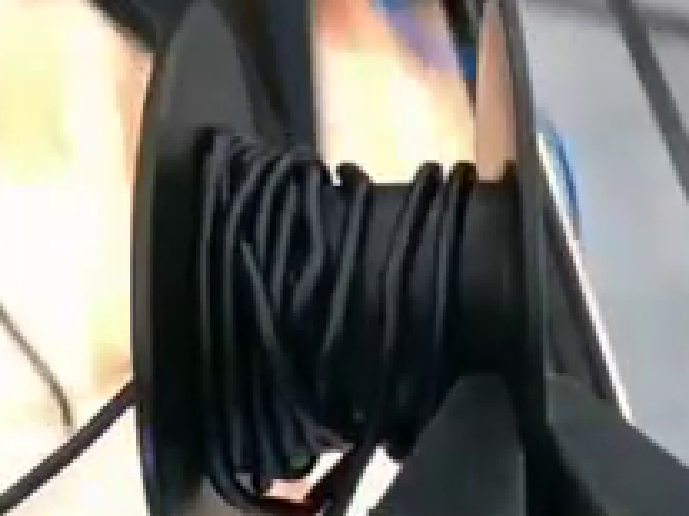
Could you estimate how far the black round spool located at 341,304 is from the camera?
Roughly 11.4 centimetres from the viewpoint.
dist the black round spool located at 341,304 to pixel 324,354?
I'd say 0.6 centimetres.
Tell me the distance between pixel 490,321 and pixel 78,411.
Estimated: 34.1 centimetres.
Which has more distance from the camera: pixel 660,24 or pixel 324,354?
Pixel 660,24 is farther.
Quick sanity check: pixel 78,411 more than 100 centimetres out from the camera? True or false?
False
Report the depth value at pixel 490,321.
Its depth is about 11.1 centimetres.
